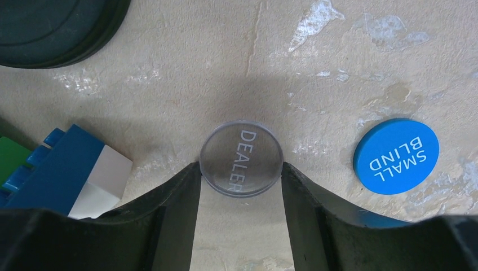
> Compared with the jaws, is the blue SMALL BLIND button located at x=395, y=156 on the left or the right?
right
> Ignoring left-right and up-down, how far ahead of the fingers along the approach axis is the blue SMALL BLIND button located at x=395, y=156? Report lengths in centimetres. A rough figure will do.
roughly 1cm
